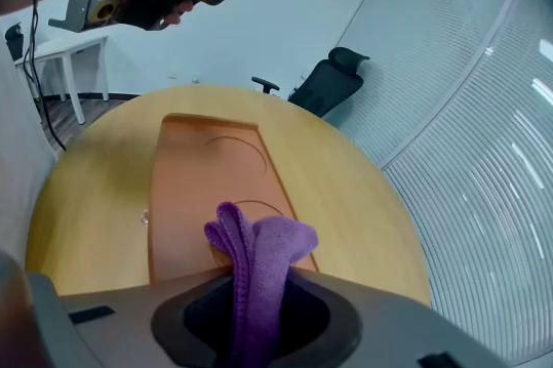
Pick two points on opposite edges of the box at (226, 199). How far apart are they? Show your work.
True size ≈ 14.6 cm
Endpoints: (150, 197), (289, 201)
Apparent size = sqrt((289 - 150)^2 + (201 - 197)^2) = 139 px
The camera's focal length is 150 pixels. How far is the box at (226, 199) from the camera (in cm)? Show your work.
Distance = focal length * true size / apparent size = 150 * 14.6 / 139 = 15.8 cm
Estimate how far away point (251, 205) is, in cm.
16.2
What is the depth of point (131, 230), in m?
0.150
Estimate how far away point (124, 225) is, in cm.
14.9
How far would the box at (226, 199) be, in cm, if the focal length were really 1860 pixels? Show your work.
Distance = focal length * true size / apparent size = 1860 * 14.6 / 139 = 195.4 cm
